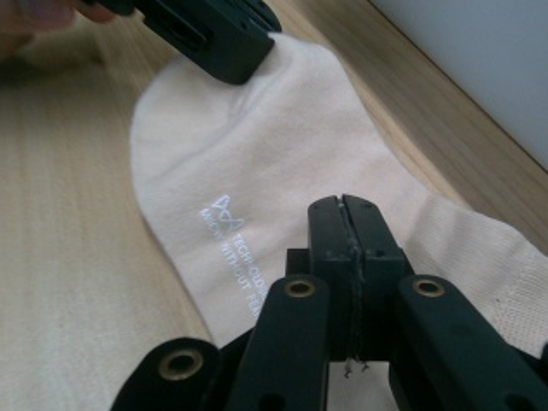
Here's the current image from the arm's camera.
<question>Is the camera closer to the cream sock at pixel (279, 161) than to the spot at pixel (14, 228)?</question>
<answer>Yep</answer>
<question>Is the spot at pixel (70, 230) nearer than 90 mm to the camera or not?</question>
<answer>Nope</answer>
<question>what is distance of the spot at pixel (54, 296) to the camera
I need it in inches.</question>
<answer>5.3</answer>
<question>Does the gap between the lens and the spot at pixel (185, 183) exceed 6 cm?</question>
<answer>Yep</answer>
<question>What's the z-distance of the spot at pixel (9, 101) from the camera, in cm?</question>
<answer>19.2</answer>
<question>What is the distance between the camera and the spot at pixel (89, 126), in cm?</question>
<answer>17.5</answer>
